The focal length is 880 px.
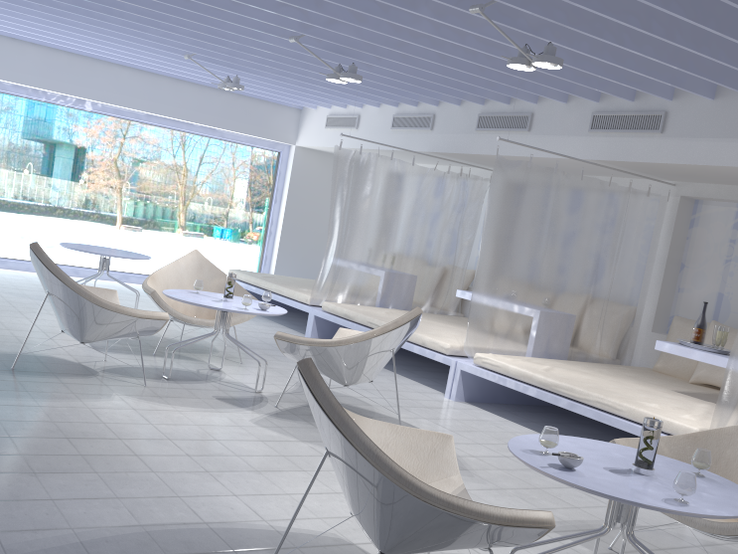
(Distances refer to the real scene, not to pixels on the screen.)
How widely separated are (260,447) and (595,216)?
3.91 metres

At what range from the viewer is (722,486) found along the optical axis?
118 inches

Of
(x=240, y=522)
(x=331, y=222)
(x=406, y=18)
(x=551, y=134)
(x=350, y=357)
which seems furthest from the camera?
(x=331, y=222)

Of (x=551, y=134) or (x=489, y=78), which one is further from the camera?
(x=551, y=134)

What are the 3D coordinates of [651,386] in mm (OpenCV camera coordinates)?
(2028, 788, 6390)

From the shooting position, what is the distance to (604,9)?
4.62 metres

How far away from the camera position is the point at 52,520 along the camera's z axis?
2.99m

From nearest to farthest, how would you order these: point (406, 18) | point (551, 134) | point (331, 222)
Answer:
point (406, 18) → point (551, 134) → point (331, 222)

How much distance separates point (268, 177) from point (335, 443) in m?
10.7

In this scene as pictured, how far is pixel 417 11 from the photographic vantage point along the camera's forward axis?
525 cm

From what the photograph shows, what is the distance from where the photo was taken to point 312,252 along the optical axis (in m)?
11.6

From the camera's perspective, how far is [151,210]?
12159mm

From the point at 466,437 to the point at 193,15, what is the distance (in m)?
3.72

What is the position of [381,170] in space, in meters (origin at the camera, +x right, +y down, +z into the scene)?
(0.12, -1.04, 8.66)

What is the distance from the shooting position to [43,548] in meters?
2.75

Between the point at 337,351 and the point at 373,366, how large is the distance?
1.13 feet

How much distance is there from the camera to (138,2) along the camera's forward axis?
642 cm

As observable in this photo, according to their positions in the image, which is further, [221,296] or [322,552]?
[221,296]

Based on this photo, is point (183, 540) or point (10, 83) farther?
point (10, 83)

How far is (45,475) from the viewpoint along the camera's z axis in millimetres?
3413

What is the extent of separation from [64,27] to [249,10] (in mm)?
2856

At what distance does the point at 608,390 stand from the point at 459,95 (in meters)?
3.43

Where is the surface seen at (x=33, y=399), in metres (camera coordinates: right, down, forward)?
(-1.75, 0.63, 4.50)
